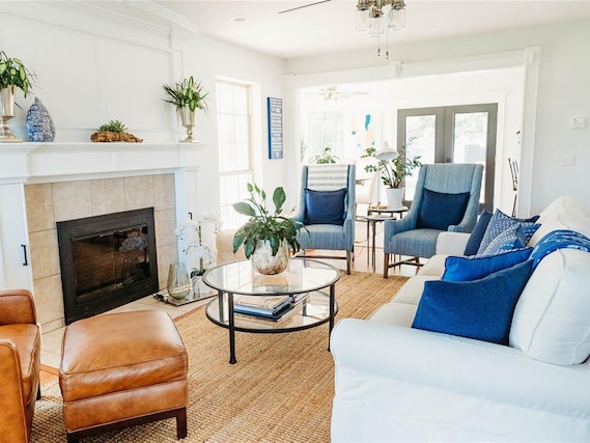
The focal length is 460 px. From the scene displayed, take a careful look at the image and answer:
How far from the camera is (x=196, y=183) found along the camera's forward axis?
4.45 meters

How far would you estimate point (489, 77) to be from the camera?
25.3ft

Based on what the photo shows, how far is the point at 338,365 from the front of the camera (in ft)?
5.56

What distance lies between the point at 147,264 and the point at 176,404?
93.3 inches

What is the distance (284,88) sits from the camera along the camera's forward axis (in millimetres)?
6237

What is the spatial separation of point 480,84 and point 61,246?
7088 millimetres

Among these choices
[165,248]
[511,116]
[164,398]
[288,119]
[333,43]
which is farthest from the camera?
[511,116]

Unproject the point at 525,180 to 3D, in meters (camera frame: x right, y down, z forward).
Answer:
(2.55, -0.46, 5.18)

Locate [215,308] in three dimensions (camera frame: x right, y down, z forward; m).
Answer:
(-0.52, 0.57, 2.99)

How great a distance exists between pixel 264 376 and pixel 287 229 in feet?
2.83

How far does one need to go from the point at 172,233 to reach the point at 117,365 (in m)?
2.59

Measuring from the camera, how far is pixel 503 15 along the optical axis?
14.5 ft

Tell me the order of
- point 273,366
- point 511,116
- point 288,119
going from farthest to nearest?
1. point 511,116
2. point 288,119
3. point 273,366

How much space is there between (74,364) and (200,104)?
323 cm

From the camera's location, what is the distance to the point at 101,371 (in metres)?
1.82

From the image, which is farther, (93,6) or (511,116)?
(511,116)

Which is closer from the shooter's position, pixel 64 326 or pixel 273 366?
pixel 273 366

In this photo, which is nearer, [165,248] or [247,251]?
[247,251]

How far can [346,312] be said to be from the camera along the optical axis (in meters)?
3.57

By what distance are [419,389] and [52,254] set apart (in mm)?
2814

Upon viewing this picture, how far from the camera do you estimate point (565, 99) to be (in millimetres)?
4893

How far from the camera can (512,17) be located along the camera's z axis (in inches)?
177

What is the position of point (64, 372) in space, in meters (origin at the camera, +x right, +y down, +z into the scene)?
(-0.91, 0.60, 1.80)
